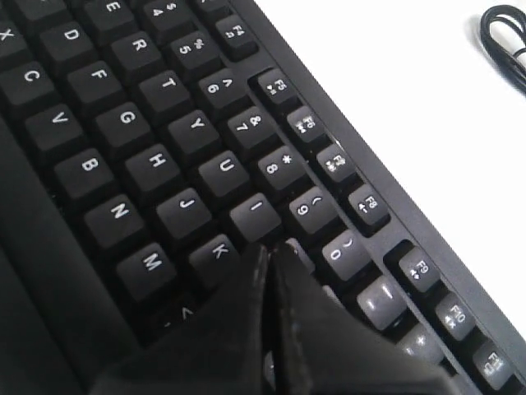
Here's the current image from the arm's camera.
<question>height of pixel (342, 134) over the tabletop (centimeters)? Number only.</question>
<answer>2.3</answer>
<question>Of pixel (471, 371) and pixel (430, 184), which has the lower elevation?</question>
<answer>pixel (430, 184)</answer>
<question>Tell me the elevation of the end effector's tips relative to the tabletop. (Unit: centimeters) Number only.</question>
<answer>3.4</answer>
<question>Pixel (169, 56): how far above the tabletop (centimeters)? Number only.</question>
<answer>2.3</answer>
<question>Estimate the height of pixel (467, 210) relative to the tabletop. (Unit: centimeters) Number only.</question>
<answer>0.0</answer>
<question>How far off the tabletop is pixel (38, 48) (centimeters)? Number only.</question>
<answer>2.2</answer>
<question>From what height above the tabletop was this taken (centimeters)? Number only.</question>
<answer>15.5</answer>
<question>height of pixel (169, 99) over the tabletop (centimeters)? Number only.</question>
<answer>2.4</answer>
